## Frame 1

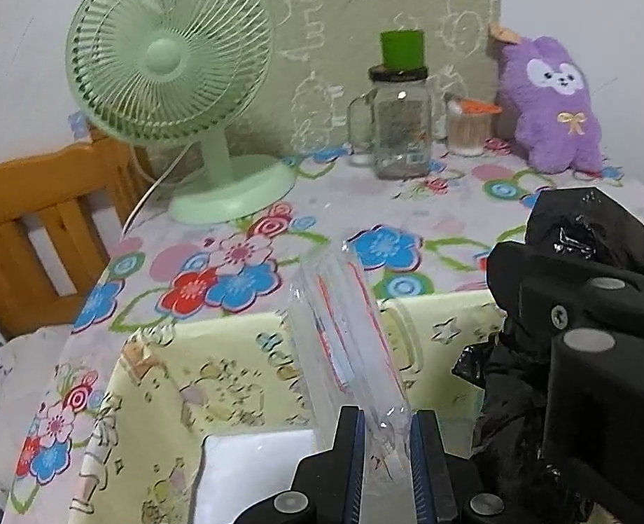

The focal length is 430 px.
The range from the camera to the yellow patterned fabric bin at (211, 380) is 21.5 cm.
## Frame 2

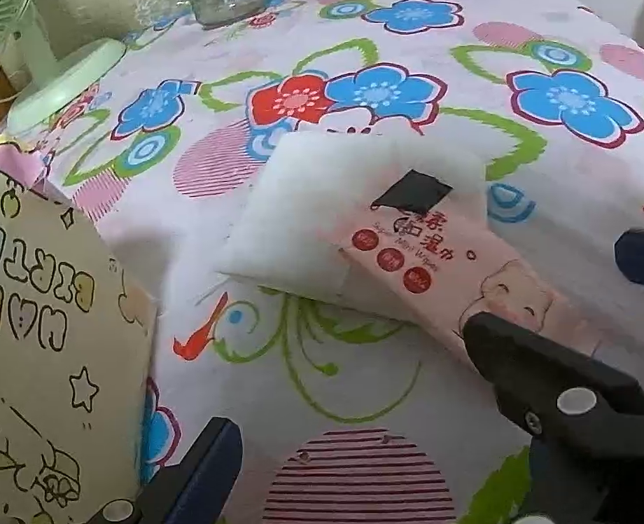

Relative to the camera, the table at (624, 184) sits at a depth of 15.9 cm.
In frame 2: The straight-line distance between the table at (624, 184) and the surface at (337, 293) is 14.0 cm.
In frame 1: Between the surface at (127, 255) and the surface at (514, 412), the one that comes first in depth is the surface at (514, 412).
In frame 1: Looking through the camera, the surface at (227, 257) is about 43.7 cm away.
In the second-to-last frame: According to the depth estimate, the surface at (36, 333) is 51.8 cm from the camera.
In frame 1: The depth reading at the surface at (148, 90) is 36.8 cm.
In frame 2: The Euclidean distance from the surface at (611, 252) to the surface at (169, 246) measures 19.0 cm.
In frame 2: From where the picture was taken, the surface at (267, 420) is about 13.2 cm away.
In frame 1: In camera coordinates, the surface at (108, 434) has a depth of 16.1 cm.
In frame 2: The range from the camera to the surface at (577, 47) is 24.7 cm.
